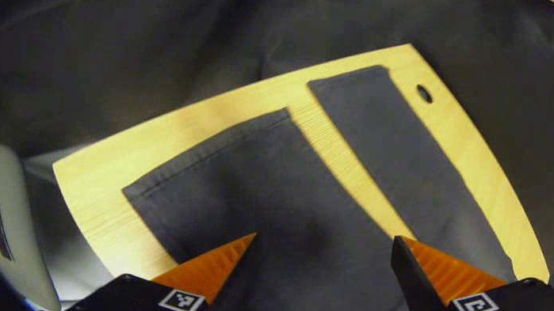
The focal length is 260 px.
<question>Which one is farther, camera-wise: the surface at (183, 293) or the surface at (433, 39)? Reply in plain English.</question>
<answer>Of the pair the surface at (183, 293) and the surface at (433, 39), the one farther out is the surface at (433, 39).</answer>
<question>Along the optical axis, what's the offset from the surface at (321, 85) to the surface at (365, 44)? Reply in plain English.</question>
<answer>The depth of the surface at (365, 44) exceeds that of the surface at (321, 85) by 11.1 inches.</answer>
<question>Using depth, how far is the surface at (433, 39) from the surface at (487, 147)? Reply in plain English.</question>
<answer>The Euclidean distance from the surface at (433, 39) to the surface at (487, 147) measures 15.6 inches.</answer>
